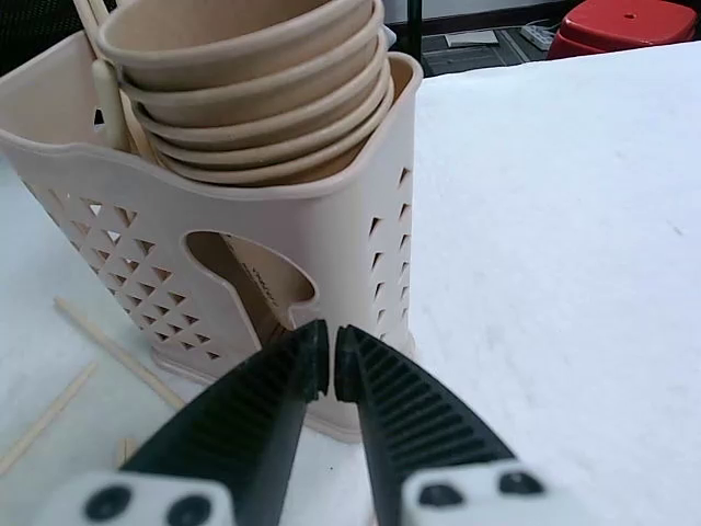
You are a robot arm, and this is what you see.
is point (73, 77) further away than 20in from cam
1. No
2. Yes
1
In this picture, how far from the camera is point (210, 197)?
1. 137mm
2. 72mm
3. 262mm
1
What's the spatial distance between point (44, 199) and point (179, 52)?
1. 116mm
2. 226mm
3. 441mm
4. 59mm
1
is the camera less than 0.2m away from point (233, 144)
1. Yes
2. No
1
